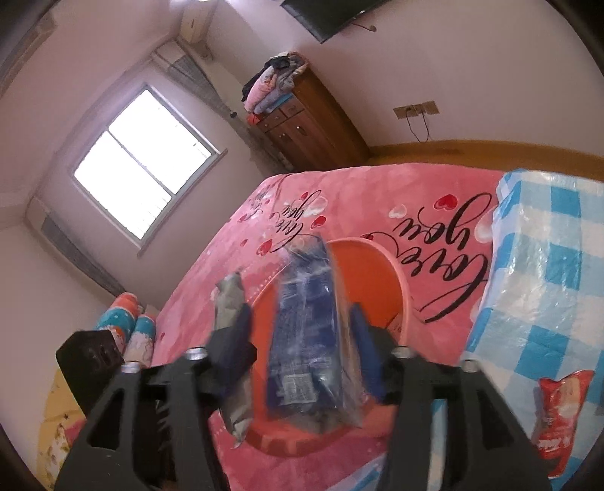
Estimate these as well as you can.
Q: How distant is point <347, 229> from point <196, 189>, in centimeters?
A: 219.0
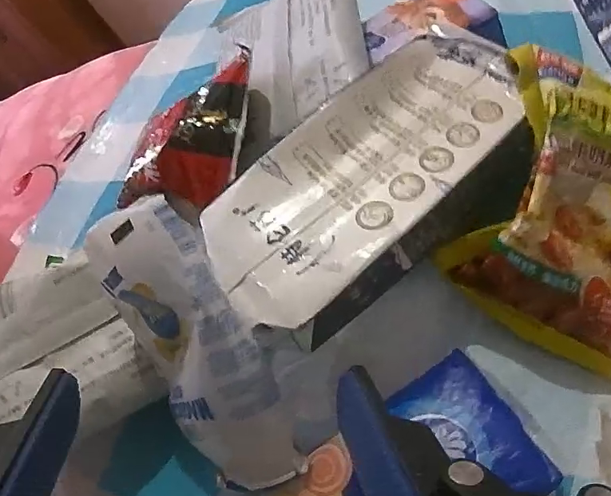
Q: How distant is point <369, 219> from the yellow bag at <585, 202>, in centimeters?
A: 6.9
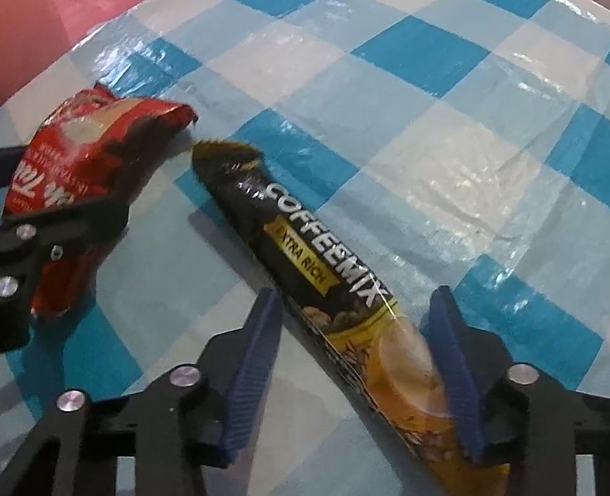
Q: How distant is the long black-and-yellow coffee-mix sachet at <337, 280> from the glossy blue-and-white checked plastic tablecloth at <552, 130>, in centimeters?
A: 12.5
